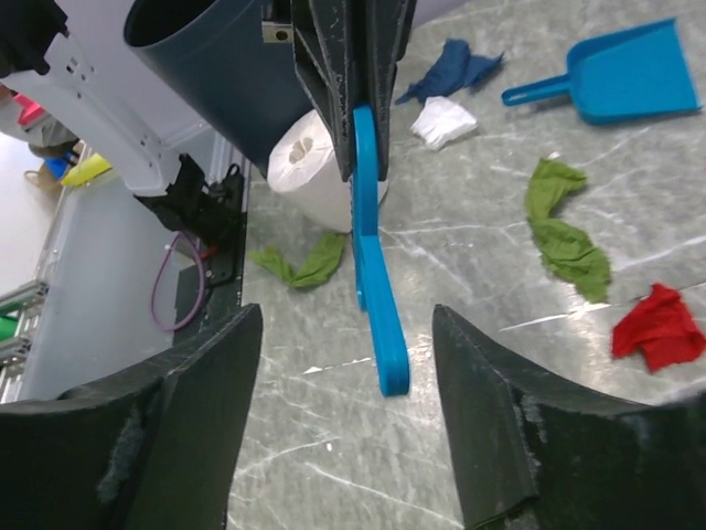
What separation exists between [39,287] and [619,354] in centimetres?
99.4

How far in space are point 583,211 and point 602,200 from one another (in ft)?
0.069

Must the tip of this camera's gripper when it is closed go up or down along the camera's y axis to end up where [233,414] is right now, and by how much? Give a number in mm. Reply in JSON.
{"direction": "down", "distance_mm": 24}

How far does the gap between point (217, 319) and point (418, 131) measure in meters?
0.374

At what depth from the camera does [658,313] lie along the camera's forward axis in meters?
0.351

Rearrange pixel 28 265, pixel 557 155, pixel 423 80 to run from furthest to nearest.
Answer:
pixel 28 265 → pixel 423 80 → pixel 557 155

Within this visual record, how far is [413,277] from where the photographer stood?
493 millimetres

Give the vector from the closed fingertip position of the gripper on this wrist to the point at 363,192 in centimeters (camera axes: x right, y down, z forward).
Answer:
(0.6, -4.8, 3.2)

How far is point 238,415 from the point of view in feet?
0.414

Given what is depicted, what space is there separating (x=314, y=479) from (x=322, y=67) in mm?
401

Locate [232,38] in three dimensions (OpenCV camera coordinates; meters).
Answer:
(-0.137, -0.238, 0.458)

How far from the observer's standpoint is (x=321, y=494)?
0.438m

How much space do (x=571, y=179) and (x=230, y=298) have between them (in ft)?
1.498

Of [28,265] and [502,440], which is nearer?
[502,440]

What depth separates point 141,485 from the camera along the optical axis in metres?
0.071

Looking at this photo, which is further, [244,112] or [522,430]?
[244,112]

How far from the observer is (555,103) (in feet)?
1.646

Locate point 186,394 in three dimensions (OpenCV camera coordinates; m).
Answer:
(-0.036, 0.027, 0.089)

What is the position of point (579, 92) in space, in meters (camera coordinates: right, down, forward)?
(0.248, -0.193, 0.488)

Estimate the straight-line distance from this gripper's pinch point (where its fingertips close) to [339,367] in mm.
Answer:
354

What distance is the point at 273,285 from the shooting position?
588 millimetres

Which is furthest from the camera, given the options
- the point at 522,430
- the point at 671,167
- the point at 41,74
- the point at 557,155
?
the point at 557,155

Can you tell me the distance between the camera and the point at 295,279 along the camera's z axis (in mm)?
547

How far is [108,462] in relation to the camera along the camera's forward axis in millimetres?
62

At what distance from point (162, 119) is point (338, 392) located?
674 millimetres

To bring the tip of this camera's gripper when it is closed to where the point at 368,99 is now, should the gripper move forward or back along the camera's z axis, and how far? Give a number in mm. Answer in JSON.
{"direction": "forward", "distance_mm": 43}
